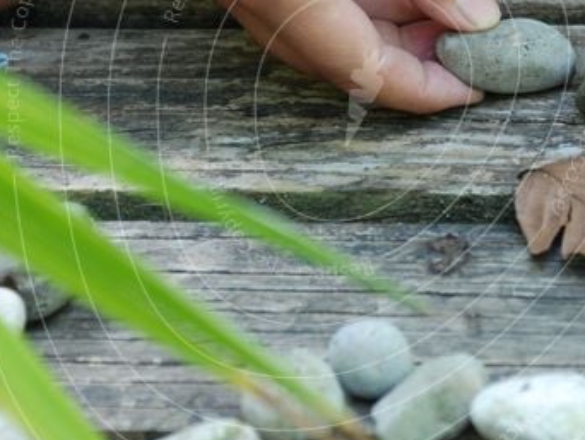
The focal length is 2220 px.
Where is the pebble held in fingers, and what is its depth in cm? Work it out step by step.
Position in the image: (510, 57)
Opposite edges: (438, 55), (575, 59)
Size in the image = sqrt((575 - 438)^2 + (59 - 55)^2) = 137 px
Actual size ≈ 4.5 cm
Depth = focal length * actual size / size in the image = 2220 * 4.5 / 137 = 72.9 cm
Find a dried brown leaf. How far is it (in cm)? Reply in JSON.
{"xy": [568, 206], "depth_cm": 66.6}
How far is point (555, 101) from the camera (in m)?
0.725
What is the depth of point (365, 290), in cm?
65.3
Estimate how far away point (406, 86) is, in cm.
71.4
